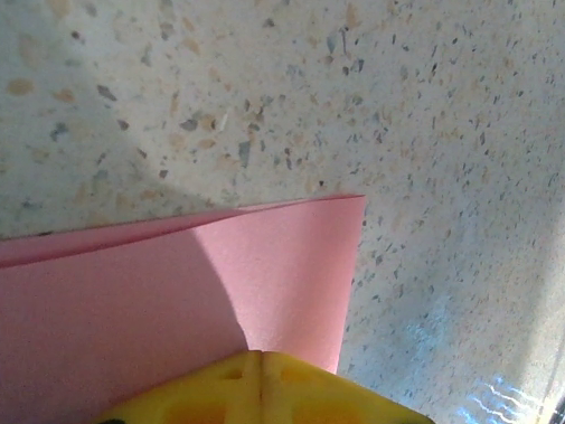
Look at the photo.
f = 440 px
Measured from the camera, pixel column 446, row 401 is 20.4 centimetres away.
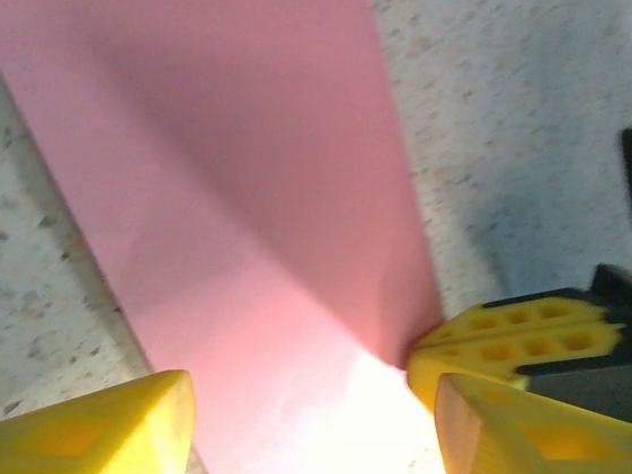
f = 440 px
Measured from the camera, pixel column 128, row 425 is 6.8 centimetres away.
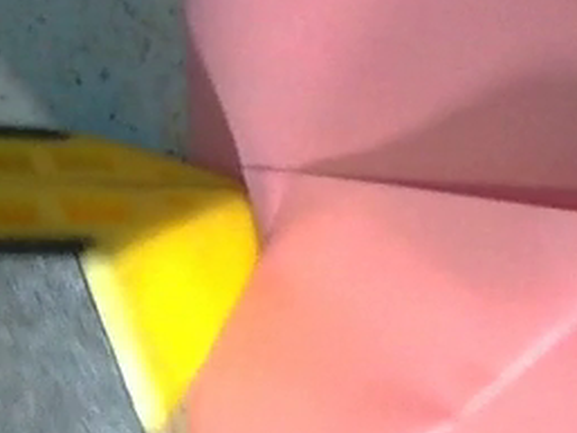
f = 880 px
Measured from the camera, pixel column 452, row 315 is 13.8 centimetres away.
